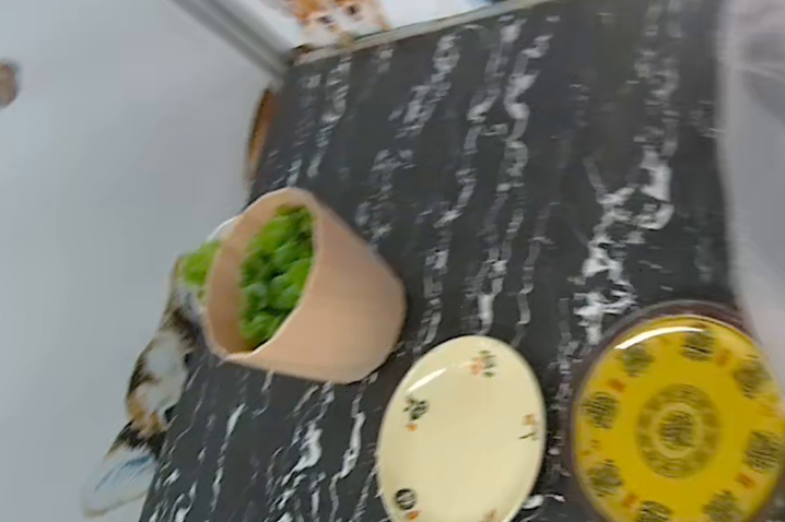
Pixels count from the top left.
Looking at the plant pot, how wide is it?
A) 16.5 centimeters
B) 30.2 centimeters
Answer: A
What depth does the camera see the plant pot at?
A) 263.4 centimeters
B) 26.6 centimeters
C) 57.1 centimeters
D) 122.7 centimeters
Answer: C
